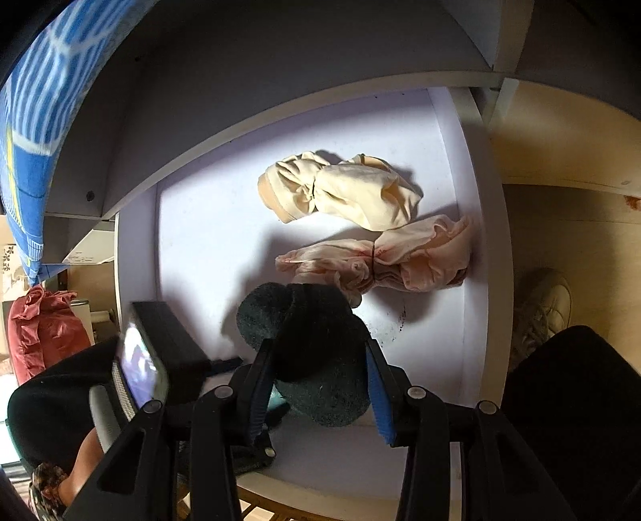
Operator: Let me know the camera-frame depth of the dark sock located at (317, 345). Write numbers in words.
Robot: eleven centimetres
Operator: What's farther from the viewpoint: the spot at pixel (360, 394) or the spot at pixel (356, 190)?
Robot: the spot at pixel (356, 190)
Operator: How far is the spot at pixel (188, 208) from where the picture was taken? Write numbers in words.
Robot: thirty-two centimetres
